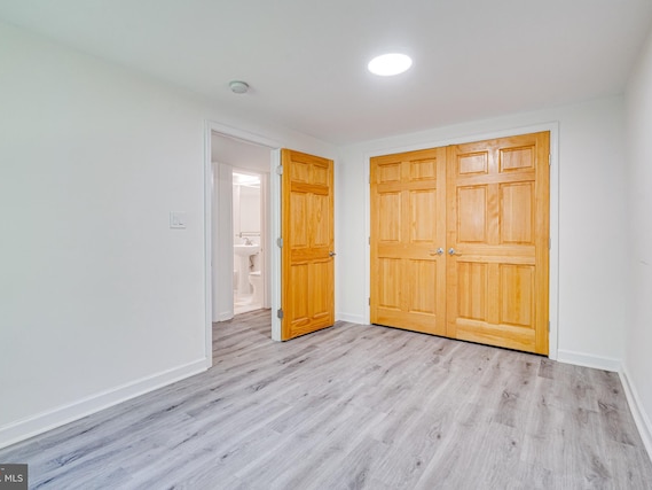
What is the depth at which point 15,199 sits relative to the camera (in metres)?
1.76

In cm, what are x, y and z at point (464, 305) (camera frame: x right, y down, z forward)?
(143, 63, 352)

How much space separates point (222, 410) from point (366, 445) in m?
0.93

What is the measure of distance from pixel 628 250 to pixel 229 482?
308cm

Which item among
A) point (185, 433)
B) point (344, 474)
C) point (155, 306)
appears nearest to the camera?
point (344, 474)

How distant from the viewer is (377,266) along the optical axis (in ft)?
13.4

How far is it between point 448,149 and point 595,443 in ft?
8.79

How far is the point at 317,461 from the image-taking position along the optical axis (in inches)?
64.7

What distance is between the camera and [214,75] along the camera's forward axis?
2.32 m

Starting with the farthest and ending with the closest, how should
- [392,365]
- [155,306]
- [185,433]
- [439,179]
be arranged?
[439,179] > [392,365] > [155,306] > [185,433]

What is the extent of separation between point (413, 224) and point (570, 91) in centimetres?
175

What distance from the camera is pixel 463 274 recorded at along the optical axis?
352 cm

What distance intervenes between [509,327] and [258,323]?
9.20ft

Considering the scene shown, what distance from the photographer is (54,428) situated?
188 centimetres

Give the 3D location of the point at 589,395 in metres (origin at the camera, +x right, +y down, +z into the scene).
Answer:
(1.80, 1.03, 2.36)

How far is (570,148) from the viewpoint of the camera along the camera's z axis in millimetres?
2949

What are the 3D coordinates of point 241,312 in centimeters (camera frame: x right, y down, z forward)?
(-125, 99, 489)

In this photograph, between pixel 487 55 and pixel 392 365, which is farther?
pixel 392 365

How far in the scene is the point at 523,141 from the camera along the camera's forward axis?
3160 millimetres

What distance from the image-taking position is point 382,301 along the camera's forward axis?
4.08 metres

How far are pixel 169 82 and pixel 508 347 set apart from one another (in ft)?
12.2

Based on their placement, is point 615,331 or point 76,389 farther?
point 615,331

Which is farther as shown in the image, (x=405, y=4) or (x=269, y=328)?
(x=269, y=328)
